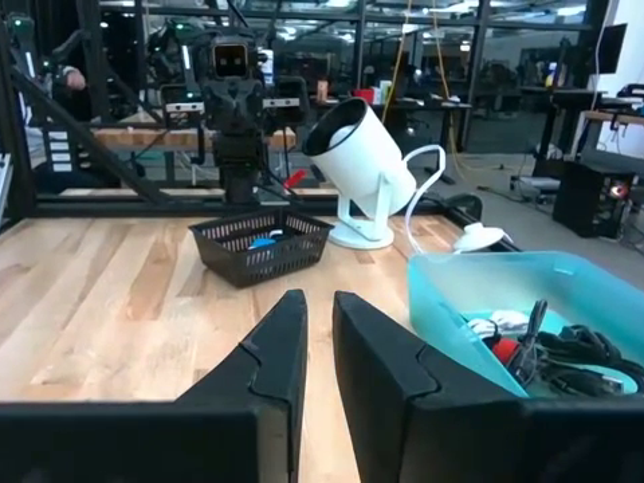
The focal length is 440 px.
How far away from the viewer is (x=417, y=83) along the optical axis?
4.499 metres

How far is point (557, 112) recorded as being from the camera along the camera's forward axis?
3.756 metres

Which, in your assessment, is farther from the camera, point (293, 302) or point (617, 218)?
point (617, 218)

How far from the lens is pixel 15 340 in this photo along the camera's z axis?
37.1 cm

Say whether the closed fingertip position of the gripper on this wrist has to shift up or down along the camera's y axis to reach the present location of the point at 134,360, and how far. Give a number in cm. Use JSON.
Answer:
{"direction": "down", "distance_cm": 8.4}

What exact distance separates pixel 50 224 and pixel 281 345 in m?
0.701

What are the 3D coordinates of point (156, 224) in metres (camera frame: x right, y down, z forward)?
(-0.260, -0.026, 0.665)

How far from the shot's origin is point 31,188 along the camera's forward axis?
657 mm

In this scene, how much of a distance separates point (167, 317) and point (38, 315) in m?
0.127

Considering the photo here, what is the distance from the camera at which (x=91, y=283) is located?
479 millimetres

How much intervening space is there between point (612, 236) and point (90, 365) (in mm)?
3531

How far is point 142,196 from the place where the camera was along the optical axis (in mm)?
702

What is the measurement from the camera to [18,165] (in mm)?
634

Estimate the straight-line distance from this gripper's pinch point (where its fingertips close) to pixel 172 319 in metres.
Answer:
0.353

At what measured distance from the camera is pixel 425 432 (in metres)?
0.056

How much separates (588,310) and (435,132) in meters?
4.528

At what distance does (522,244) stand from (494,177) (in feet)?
5.690

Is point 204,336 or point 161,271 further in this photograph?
point 161,271

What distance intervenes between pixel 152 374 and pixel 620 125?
3897mm

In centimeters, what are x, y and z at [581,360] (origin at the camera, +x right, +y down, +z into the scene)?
(20.4, 9.4, 36.0)

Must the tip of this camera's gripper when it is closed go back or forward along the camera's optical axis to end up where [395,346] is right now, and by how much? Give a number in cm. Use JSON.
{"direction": "back", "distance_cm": 3.4}

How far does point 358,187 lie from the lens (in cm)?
59.8

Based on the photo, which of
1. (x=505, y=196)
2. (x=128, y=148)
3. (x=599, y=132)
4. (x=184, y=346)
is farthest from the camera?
(x=505, y=196)

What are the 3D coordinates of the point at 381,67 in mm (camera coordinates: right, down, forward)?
(584, -1728, 4380)

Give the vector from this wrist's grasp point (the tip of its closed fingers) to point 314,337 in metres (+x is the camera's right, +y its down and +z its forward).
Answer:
(-0.009, 0.073, 0.306)

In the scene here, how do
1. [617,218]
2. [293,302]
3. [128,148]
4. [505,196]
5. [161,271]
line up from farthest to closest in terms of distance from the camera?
[505,196], [617,218], [128,148], [161,271], [293,302]
